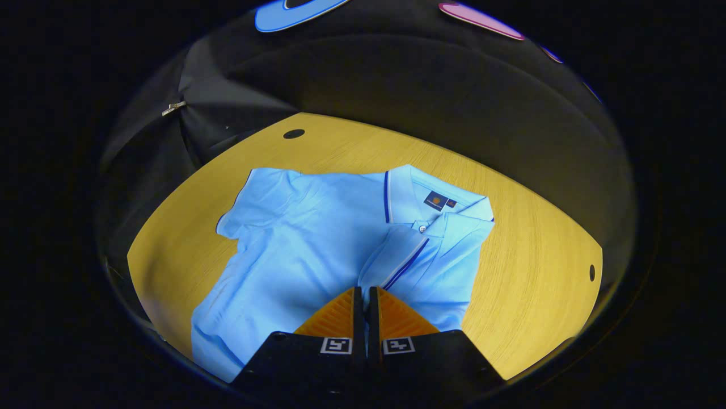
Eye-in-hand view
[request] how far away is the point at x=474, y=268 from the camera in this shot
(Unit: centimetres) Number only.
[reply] 16.7
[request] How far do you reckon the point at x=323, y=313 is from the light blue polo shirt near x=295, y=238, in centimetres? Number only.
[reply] 11.8
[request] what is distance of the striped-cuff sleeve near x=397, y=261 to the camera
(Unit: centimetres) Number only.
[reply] 16.3
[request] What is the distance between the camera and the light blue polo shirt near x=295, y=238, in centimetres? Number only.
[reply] 19.5
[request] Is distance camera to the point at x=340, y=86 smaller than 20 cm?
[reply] no
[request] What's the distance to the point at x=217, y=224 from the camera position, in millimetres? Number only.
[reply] 191
